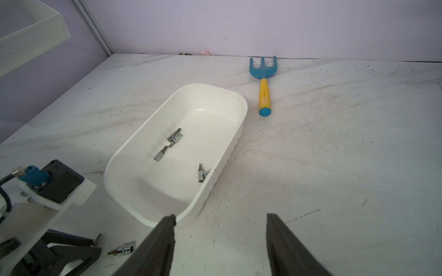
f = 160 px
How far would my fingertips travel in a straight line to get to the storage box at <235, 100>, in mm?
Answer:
239
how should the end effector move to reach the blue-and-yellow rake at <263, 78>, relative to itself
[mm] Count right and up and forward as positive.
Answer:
(107, 33, 337)
